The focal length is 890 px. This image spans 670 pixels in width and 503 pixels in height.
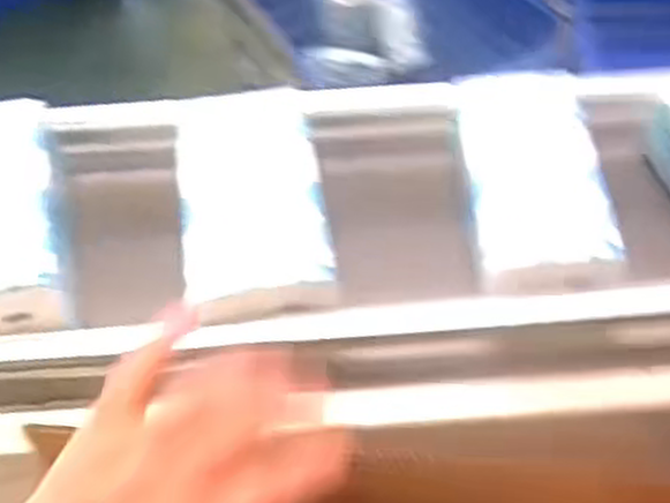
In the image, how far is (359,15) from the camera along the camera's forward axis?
6.272 ft

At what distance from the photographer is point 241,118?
63.2 cm

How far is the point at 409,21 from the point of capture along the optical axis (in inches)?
75.22

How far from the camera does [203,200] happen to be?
58.8 centimetres

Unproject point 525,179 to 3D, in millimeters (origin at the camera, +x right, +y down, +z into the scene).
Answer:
(129, -47, 589)

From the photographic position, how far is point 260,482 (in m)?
0.344

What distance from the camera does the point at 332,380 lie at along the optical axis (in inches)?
21.87

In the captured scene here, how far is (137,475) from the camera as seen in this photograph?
0.346 meters

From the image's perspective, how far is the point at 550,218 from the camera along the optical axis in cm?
56.0

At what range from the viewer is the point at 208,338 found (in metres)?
0.530
